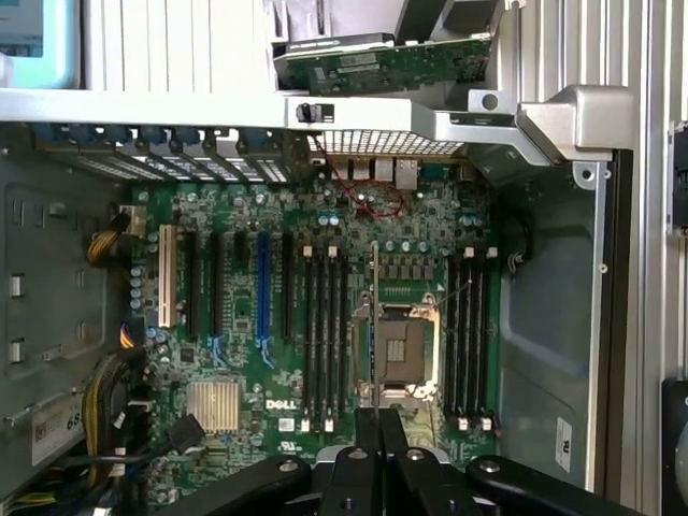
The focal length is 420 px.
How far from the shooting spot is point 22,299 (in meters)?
0.248

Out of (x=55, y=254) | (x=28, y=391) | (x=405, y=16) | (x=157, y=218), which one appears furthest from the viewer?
(x=157, y=218)

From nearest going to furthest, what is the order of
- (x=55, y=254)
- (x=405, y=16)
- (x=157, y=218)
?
(x=55, y=254)
(x=405, y=16)
(x=157, y=218)

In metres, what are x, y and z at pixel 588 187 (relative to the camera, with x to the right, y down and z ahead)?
(0.131, -0.040, 0.224)

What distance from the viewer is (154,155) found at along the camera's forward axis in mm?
271

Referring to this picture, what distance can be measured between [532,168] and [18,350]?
32.2 cm

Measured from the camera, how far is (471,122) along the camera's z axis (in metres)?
0.236

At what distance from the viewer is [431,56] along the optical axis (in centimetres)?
30.9

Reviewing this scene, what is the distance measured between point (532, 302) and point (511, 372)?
0.069 m

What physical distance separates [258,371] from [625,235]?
291 millimetres

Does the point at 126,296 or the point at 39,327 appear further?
the point at 126,296

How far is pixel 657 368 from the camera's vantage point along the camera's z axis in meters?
0.404

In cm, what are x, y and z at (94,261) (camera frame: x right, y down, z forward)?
(-18.1, -0.1, 30.5)

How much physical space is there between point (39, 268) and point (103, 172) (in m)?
0.092

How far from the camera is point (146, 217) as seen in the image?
0.366 m

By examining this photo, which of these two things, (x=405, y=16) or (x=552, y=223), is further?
(x=405, y=16)

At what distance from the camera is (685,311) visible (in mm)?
405

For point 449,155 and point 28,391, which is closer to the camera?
point 28,391

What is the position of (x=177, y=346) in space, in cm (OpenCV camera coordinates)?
(-14.5, 7.3, 37.0)

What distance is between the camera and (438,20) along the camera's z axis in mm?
342

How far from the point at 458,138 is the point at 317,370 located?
0.230 metres

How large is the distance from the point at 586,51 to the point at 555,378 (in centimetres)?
31.1

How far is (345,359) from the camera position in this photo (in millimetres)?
372
